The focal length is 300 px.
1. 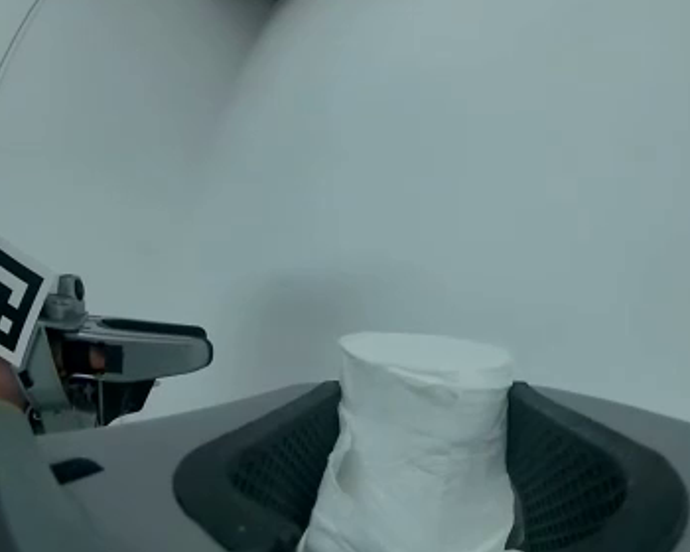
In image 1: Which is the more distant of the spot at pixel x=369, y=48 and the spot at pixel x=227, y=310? spot at pixel x=227, y=310
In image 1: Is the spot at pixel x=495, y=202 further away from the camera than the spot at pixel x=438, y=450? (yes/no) yes
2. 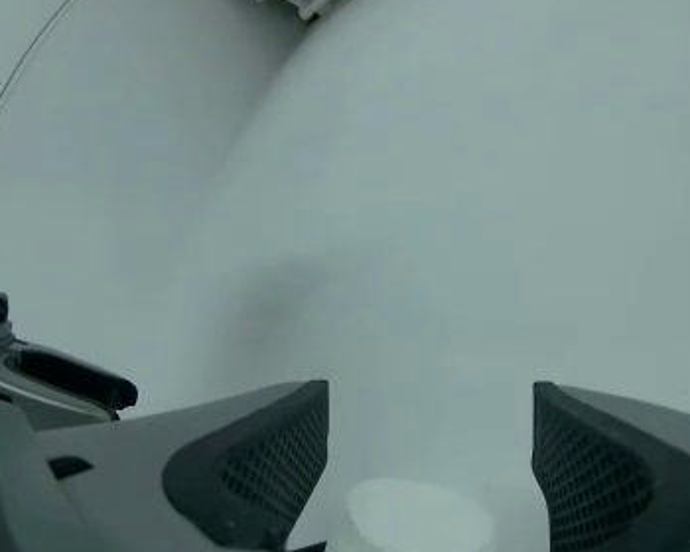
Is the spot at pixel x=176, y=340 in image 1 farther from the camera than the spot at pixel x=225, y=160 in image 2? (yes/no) no
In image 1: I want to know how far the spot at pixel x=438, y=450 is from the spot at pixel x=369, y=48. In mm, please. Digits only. 600
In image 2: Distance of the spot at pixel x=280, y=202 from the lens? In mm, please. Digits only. 464
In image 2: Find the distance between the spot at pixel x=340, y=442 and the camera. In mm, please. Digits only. 221
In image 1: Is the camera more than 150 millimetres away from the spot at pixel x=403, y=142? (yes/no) yes
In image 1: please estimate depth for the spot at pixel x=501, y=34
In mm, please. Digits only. 264
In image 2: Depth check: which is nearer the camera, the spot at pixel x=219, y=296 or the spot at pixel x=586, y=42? spot at pixel x=586, y=42
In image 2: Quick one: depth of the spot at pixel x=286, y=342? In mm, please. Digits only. 316
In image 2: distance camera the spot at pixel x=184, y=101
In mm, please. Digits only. 966
